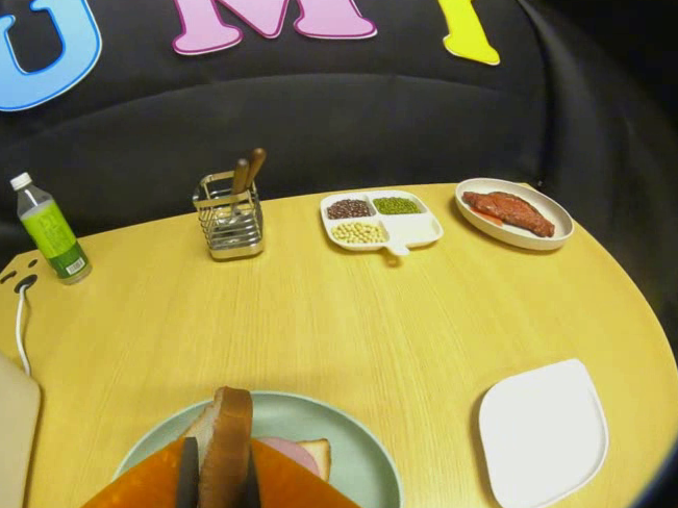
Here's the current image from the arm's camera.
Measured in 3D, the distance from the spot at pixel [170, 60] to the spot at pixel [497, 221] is 23.7 inches.
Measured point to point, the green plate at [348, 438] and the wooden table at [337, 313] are 6.4 inches apart.
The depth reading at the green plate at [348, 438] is 8.6 inches.
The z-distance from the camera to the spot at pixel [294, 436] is 8.6 inches.
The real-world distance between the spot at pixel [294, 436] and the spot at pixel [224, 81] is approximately 23.8 inches.
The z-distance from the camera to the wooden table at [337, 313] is 14.1 inches.
